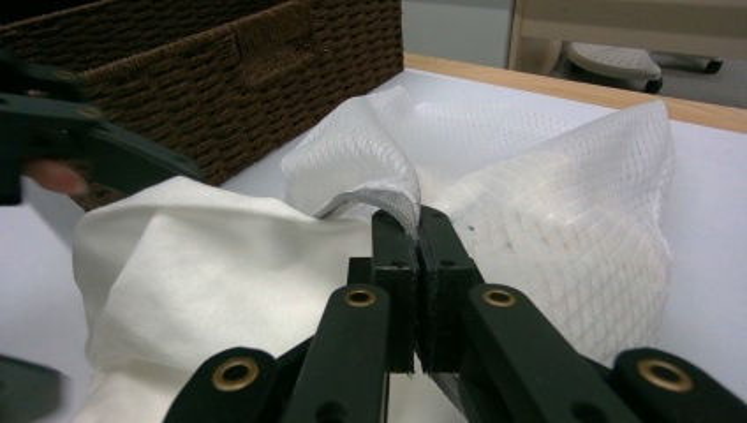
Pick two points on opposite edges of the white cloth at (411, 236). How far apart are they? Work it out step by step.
Physical size ≈ 30.5 cm
Edges: (77, 281), (659, 204)
Size in pixels = √((659 − 77)² + (281 − 204)²) = 587 px
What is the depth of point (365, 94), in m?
0.446
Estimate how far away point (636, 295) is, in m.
0.177
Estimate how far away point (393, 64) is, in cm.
46.6
